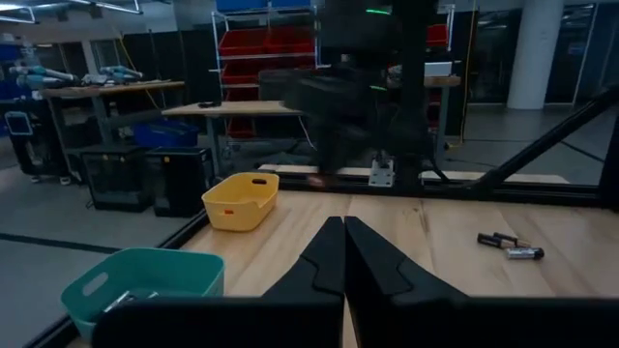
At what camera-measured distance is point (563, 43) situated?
4.483 metres

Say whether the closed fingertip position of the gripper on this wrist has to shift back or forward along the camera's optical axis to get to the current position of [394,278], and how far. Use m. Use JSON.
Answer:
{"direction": "back", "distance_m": 0.046}

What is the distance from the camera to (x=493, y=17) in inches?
182.04

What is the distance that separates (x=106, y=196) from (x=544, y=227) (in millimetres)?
3098

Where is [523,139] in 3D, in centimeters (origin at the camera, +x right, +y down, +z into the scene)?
(259.8, -45.6, 380.1)

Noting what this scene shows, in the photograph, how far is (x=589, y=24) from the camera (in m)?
4.348

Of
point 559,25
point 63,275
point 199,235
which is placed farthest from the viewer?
point 559,25

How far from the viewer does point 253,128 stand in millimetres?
3624

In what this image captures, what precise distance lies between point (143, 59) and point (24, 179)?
2064 mm

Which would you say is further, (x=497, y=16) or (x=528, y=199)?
(x=497, y=16)

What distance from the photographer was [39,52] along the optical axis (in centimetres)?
424.7

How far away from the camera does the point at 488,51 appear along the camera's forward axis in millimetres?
4781

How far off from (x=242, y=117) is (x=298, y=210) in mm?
3204

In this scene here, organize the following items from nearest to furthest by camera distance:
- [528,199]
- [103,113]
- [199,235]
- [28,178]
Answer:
[199,235] → [528,199] → [103,113] → [28,178]

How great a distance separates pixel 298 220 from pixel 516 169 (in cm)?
43.4

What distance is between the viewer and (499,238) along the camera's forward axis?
0.470 metres

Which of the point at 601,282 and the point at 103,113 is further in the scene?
the point at 103,113

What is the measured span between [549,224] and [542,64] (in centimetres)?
535.6

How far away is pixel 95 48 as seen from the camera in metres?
4.488

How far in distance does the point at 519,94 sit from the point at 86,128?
5.893 meters

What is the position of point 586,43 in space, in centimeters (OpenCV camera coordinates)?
(391.3, -190.6, 441.4)

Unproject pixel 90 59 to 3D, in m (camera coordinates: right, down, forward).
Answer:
(-3.168, -1.683, 4.436)

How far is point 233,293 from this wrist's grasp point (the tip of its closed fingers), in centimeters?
32.9

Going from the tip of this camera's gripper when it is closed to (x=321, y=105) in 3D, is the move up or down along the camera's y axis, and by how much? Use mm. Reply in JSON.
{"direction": "up", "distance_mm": 94}

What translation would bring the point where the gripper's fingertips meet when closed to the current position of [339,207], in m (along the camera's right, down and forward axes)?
(0.046, 0.041, 0.511)

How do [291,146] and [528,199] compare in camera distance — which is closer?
[528,199]

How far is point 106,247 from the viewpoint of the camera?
2.098 meters
